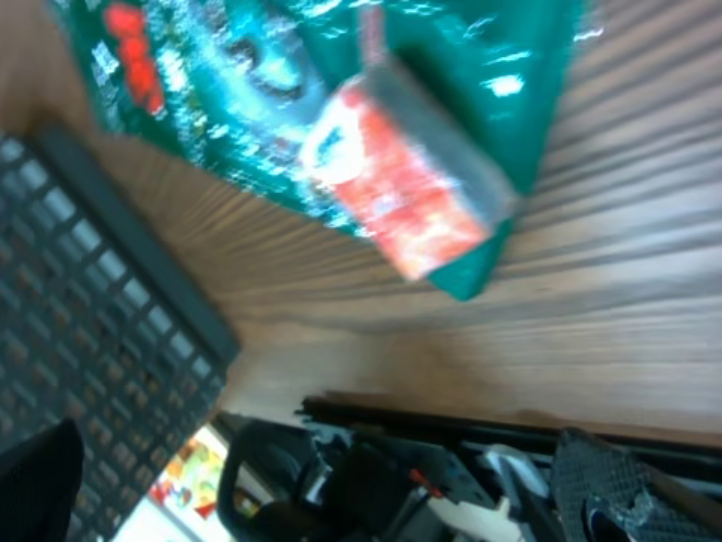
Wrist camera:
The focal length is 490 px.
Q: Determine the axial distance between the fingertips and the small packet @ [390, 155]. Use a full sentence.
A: Along the tool axis, the small packet @ [390, 155] sits beyond the tool tip by 3.9 in.
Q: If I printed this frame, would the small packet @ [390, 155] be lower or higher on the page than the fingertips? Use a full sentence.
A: The small packet @ [390, 155] is higher in the frame.
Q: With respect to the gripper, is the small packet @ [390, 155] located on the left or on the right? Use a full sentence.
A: In this image, the small packet @ [390, 155] sits on the gripper's right.
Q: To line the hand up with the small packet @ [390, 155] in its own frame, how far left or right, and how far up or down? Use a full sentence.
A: In the gripper's frame, pointing the fingers straight at the small packet @ [390, 155] calls for a shift of 1.0 in right and 1.4 in up.
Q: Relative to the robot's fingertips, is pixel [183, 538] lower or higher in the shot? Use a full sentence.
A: Pixel [183, 538] is lower in the shot.
